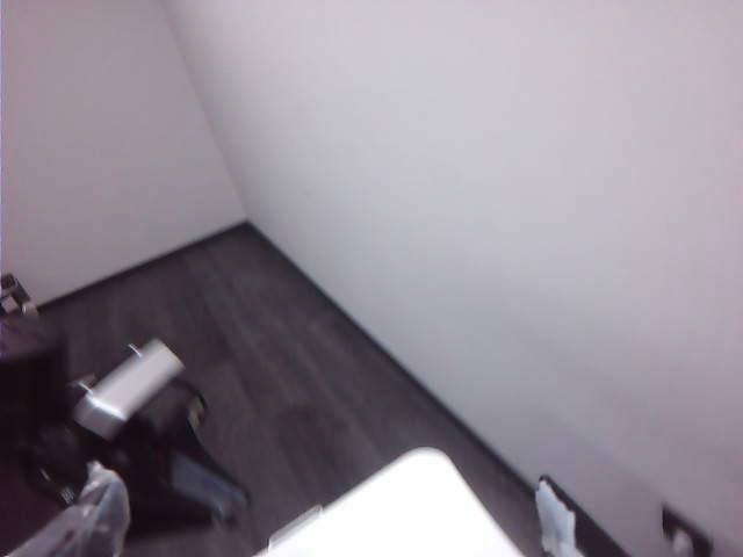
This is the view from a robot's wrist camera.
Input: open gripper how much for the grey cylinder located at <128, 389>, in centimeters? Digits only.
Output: 2.8
